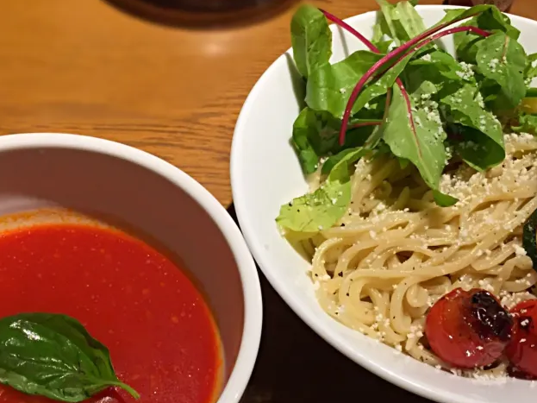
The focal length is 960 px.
1. is the roasted cherry tomato at (468,328) over 0.07 meters wide
(yes/no)
No.
2. What distance is the roasted cherry tomato at (468,328) from the camera at?
0.321 meters.
3. Along the viewing direction, how far away is the salad greens at (411,101)?
The camera is 0.379 meters from the salad greens at (411,101).
